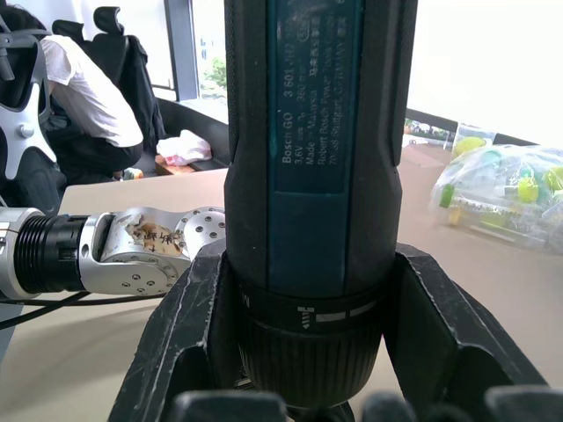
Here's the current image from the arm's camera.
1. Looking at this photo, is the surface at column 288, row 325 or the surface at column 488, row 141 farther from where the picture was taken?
the surface at column 488, row 141
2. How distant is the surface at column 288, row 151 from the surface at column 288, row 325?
3.6 centimeters
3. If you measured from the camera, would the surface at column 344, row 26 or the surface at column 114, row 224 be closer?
the surface at column 344, row 26
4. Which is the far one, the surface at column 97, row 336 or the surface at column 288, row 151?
the surface at column 97, row 336
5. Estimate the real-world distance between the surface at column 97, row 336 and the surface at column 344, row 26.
34.4 centimeters
